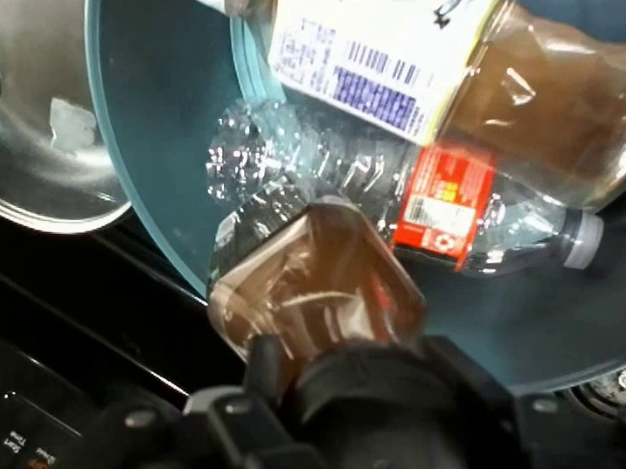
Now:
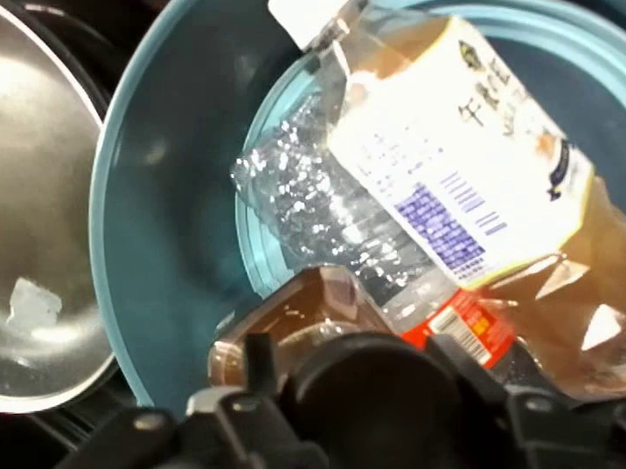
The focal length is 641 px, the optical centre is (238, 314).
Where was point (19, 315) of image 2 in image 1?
[61, 136]
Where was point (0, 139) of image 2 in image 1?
out of view
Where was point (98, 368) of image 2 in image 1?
hidden
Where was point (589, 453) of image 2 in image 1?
on the gripper
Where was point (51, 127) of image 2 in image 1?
out of view
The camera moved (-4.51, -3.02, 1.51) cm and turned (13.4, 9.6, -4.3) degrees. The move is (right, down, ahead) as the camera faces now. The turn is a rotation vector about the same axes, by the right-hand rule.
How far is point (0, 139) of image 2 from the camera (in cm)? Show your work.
Same point in image 1: out of view, so can't triangulate
Depth: about 43.3 cm
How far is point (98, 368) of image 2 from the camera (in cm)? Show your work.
Same point in image 1: hidden, so can't triangulate
Depth: about 41.1 cm
